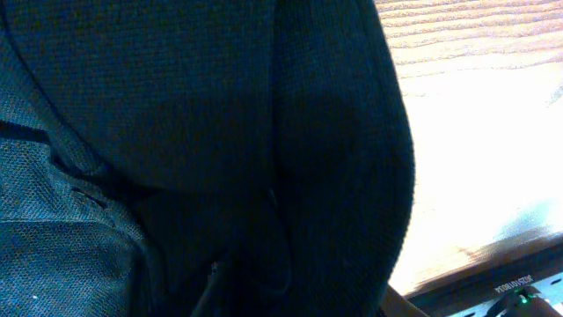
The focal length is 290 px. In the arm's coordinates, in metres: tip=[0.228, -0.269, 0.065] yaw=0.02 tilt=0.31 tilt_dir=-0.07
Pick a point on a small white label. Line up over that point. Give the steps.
Small white label: at (522, 281)
Going straight down, the gripper lands at: (240, 157)
Error right in the picture: about 0.277 m
Error up in the picture: about -0.171 m
Picture right, in the arm's axes = (cos(yaw), sin(yaw)) = (cos(0.02), sin(0.02)) = (1.000, 0.020)
Picture up, in the arm's axes = (-sin(yaw), cos(yaw)) = (-0.020, 1.000)
Move = error right * picture right + error up * picture up = 0.277 * (1.000, 0.020) + (-0.171) * (-0.020, 1.000) = (0.280, -0.165) m
New position = tip + move = (0.228, -0.269) + (0.280, -0.165) = (0.508, -0.434) m
Distance to move = sqrt(0.280^2 + (-0.165)^2) = 0.325 m
Lined up before moving (within 0.02 m)? 0.325 >= 0.02, so no
